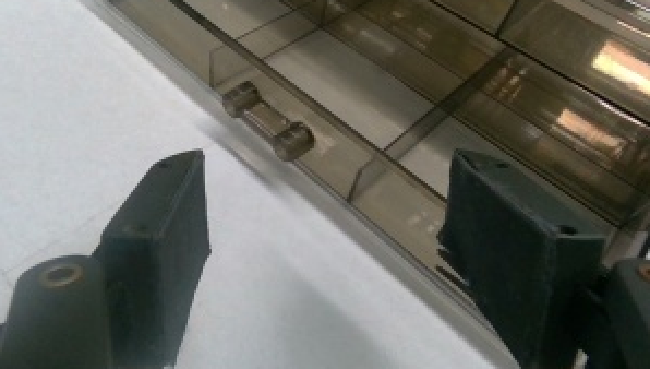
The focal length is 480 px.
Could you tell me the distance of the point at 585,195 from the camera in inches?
7.22

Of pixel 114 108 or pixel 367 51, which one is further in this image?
pixel 367 51

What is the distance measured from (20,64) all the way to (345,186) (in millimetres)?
135

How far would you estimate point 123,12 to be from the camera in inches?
7.86

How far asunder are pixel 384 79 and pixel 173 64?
90 millimetres

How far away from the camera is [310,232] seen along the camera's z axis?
0.508 ft

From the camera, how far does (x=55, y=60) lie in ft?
0.586

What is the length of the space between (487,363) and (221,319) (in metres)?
0.076

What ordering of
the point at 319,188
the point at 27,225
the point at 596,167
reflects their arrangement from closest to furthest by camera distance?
the point at 27,225
the point at 319,188
the point at 596,167

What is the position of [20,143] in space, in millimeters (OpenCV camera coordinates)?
(-104, -14, 153)

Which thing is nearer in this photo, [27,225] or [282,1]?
[27,225]

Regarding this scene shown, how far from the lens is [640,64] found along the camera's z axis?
0.152 m

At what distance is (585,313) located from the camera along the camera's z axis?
0.238 feet

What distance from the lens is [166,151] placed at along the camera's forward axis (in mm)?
162

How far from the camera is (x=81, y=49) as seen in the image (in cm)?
18.5

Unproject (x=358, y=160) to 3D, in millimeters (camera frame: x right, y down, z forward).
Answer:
(10, -7, 145)

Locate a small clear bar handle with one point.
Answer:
[267, 116]

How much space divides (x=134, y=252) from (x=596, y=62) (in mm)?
156
